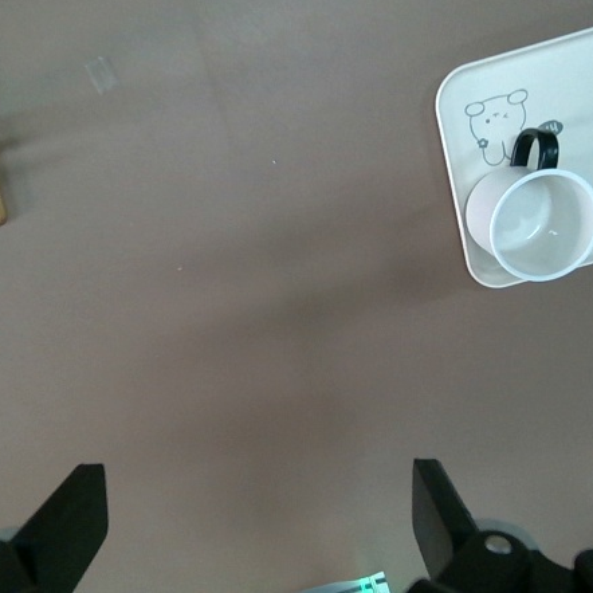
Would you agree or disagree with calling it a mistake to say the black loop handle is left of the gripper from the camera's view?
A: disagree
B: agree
B
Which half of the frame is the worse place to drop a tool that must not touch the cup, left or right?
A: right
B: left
A
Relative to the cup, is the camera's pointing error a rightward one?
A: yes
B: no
B
